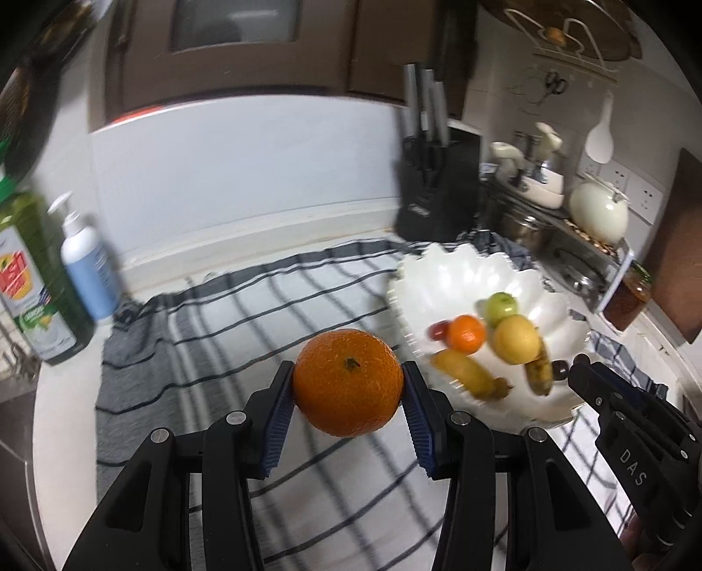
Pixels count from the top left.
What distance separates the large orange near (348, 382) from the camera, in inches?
Looks like 3.7 in.
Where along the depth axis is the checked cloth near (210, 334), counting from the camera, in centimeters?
Estimated at 28.6 cm.
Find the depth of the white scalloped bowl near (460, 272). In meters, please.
Roughly 0.368 m.
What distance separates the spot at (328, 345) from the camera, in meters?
About 0.103 m.
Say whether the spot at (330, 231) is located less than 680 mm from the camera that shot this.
yep
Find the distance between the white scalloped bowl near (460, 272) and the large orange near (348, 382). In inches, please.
Estimated: 12.9 in.
